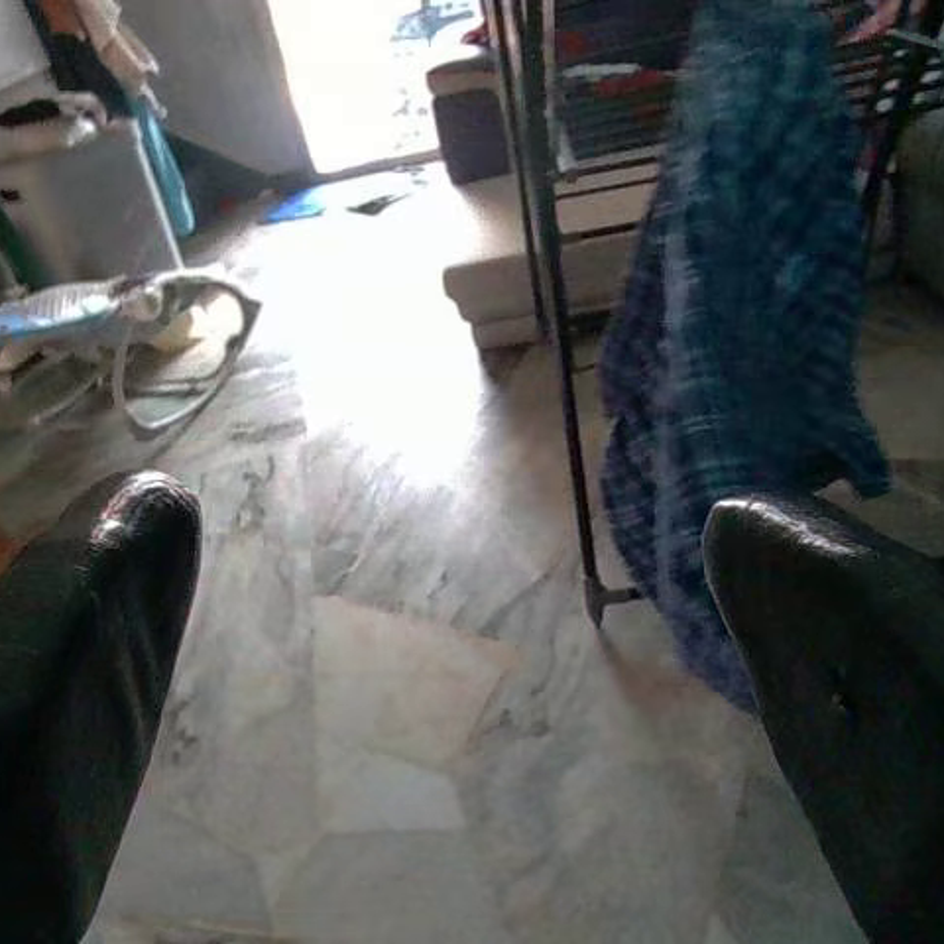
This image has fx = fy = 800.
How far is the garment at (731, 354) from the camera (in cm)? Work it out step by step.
Actual size ≈ 13.1 cm
Edges: (602, 357), (854, 352)
Size in the image = √((854 − 602)² + (357 − 352)²) = 252 px
Depth = focal length × actual size / size in the image = 800 × 13.1 / 252 = 41.6 cm
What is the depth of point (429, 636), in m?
1.000
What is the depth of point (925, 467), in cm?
102.5
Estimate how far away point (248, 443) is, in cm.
145.3
